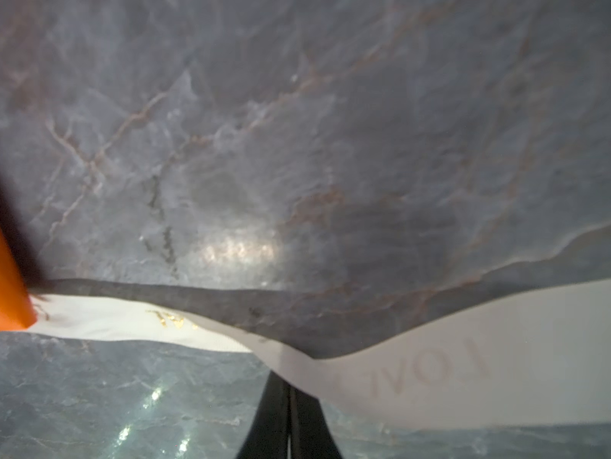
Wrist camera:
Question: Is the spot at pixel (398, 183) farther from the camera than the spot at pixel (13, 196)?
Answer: Nope

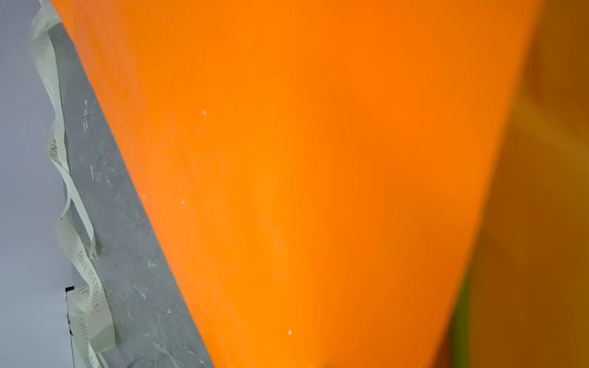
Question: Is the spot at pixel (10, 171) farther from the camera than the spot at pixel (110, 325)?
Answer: Yep

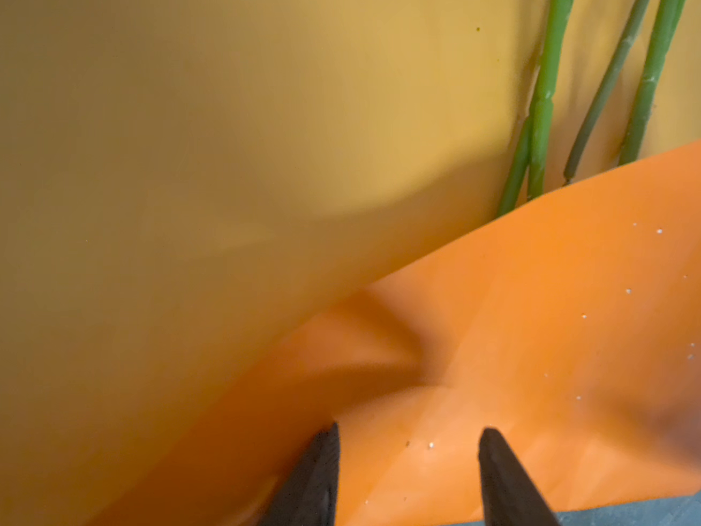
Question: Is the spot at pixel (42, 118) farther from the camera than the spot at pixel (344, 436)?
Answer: Nope

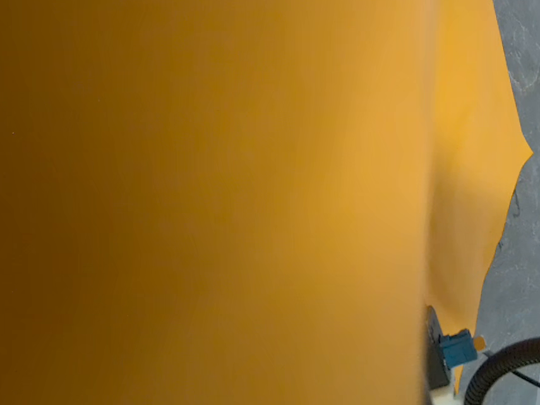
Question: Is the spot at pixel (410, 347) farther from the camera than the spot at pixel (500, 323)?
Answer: Nope

